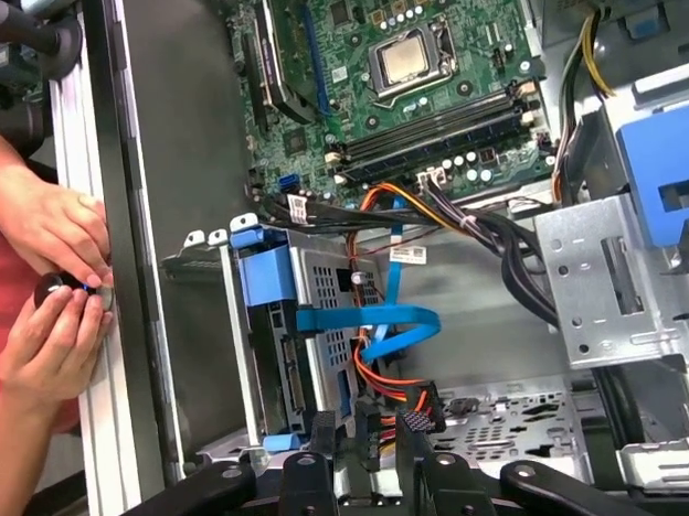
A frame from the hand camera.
Distance of the motherboard at (432,105) from the lens in inches? Digits only.
13.6
How far is the spot at (190,302) from me, looking through this camera in inches? Digits only.
11.7
Is the gap between the camera and the disk at (271,286) smaller than 5 inches?
No
How far from the camera would you say the spot at (169,258) is in inches? Digits only.
10.0
Distance from the motherboard at (432,105) to the disk at (271,286) in inches? Digits only.
8.2
I want to know how far the spot at (72,108) is from the camera. Report lengths in inches. Digits only.
21.3
